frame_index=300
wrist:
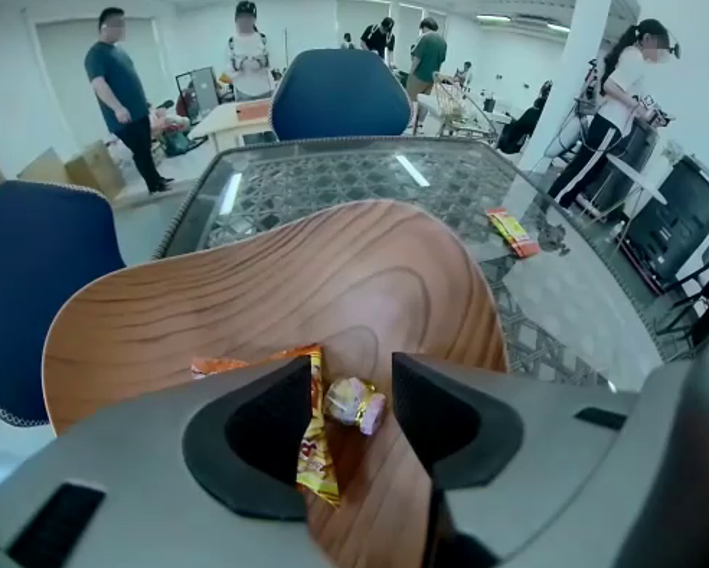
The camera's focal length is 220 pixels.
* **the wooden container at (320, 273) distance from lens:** 14cm.
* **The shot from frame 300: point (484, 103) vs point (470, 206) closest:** Point (470, 206).
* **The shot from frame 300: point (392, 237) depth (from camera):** 12cm.
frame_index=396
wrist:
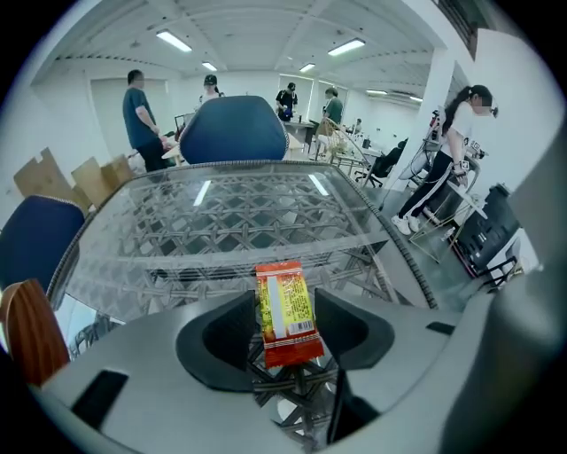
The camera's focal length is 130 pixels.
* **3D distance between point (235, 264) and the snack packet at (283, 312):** 8cm.
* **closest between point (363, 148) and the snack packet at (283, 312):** The snack packet at (283, 312).
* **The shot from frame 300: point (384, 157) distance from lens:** 37cm.
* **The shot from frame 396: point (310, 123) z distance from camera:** 292cm.
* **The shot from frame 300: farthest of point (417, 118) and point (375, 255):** Point (417, 118).
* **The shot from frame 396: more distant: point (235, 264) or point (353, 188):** Point (353, 188).
